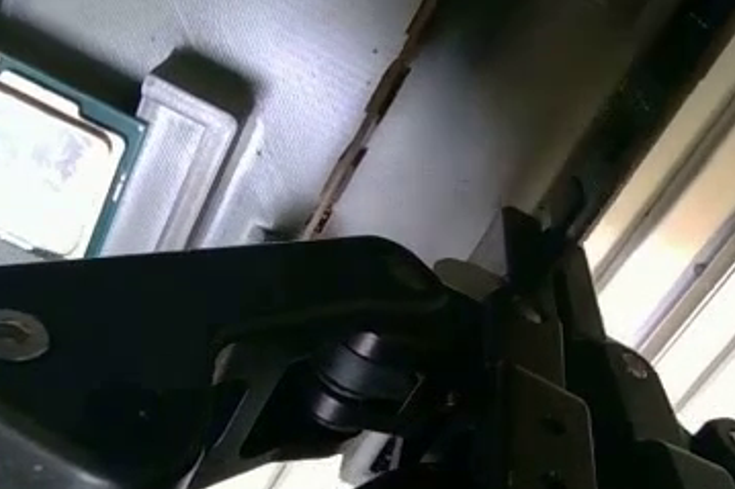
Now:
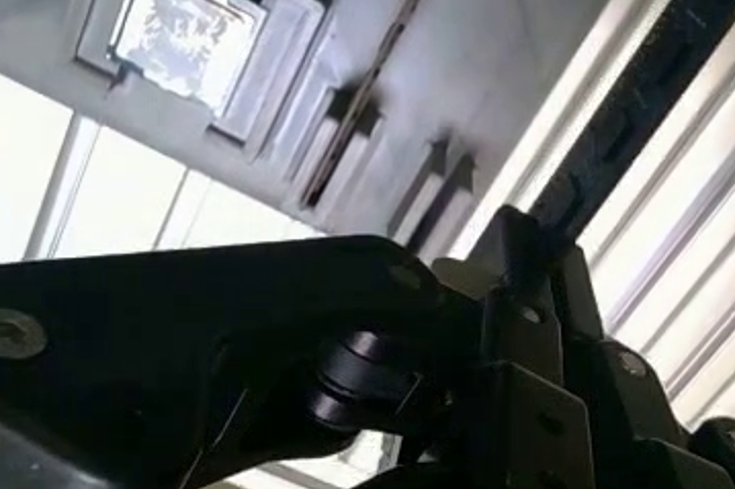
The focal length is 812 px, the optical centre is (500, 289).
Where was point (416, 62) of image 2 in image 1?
[389, 195]
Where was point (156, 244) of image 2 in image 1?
hidden
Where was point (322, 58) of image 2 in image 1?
[243, 186]
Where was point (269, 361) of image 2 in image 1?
on the gripper
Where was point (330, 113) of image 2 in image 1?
hidden
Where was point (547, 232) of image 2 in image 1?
on the gripper
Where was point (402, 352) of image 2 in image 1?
on the gripper
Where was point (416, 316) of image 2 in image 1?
on the gripper
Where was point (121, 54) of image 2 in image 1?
out of view
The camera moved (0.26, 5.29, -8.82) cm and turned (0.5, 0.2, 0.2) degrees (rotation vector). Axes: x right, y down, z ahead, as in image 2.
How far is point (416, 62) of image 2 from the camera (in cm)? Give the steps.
Same point in image 1: (389, 195)
Lens distortion: small
Without the rotation = (389, 195) rotated by (-0.5, -0.2, -0.2) degrees = (386, 203)
Shift in y = 203 - 62 = 141 px
Pixels from centre = 203 - 289 = -86 px
Depth = (focal length * move down - pixels from centre * move ahead) / shift = (812 * 5.29 - (-86) * (-8.82)) / 141 = (4295.48 - 758.52) / 141 = 3536.96 / 141 = 25.1 cm
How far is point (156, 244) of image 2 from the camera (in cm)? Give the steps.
Same point in image 1: hidden, so can't triangulate
Depth by eye ≈ 29.2 cm
